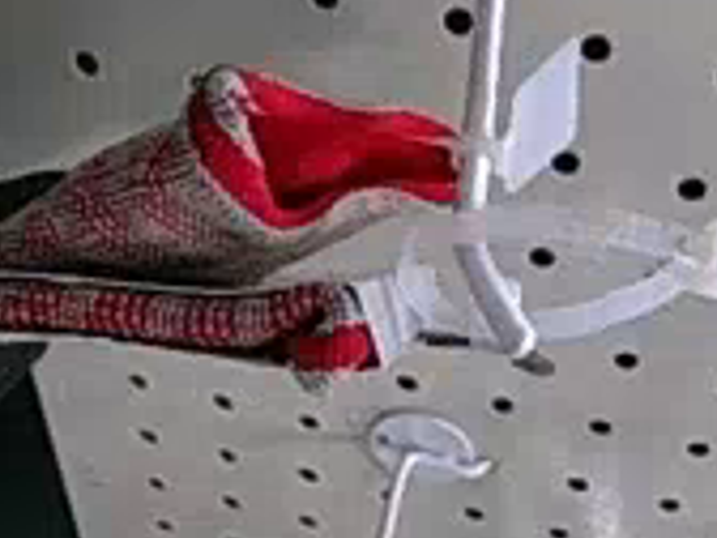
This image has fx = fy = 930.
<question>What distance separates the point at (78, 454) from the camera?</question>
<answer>0.351 m.</answer>
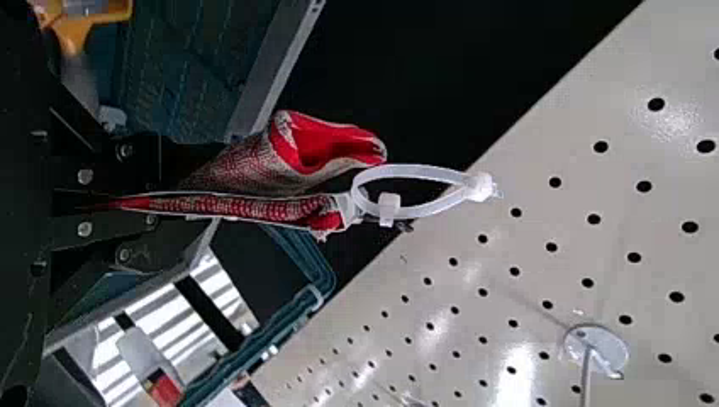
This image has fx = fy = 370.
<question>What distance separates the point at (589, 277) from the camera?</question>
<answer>0.220 m.</answer>
